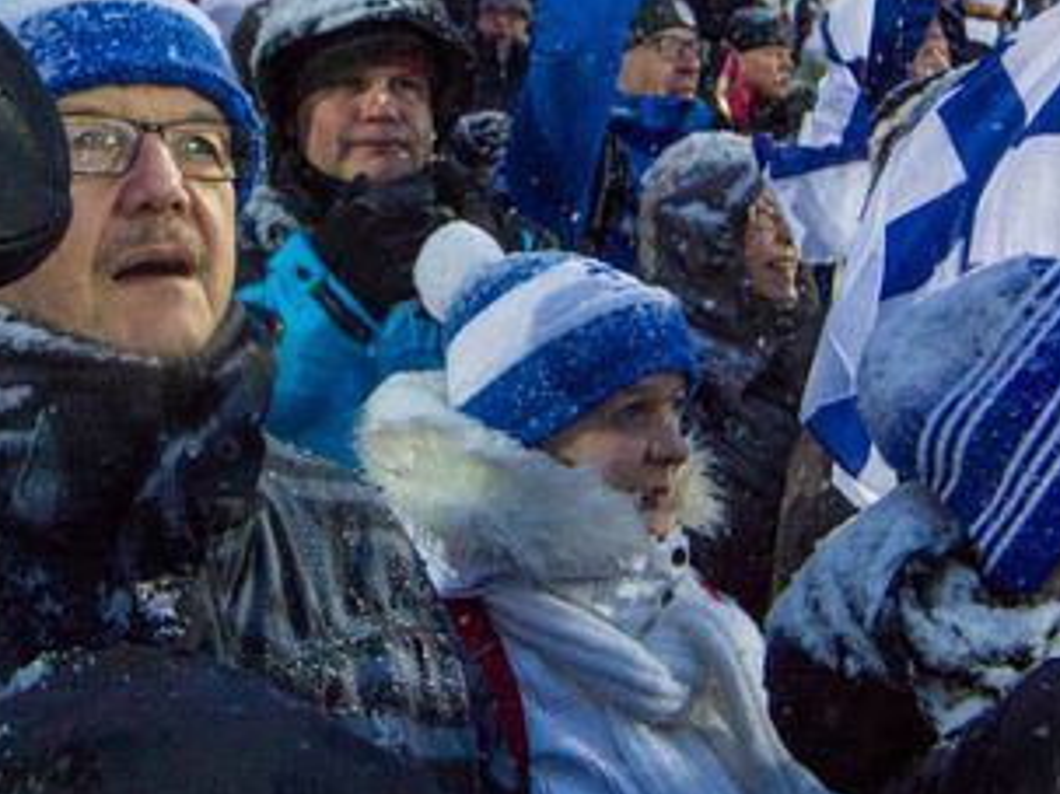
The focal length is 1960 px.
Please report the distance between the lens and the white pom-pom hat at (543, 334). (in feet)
about 4.9 ft
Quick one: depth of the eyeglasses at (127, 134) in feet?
about 4.3 ft
